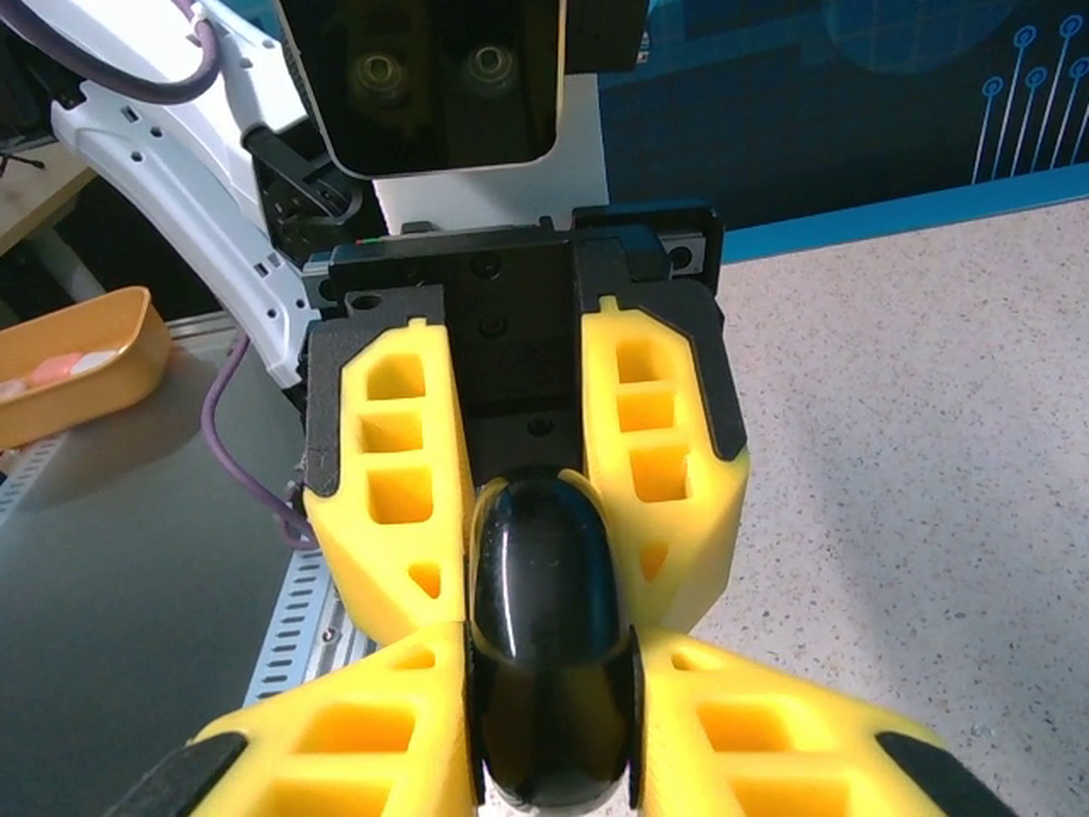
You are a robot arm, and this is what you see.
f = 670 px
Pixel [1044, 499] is 0.0cm above the table.
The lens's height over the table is 38.4cm.
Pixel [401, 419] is 31.1cm above the table.
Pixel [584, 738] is 30.6cm above the table.
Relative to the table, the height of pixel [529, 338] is 29.5cm.
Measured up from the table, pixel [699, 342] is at 30.5cm.
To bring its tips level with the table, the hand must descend 29.7cm.
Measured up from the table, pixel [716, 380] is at 30.2cm.
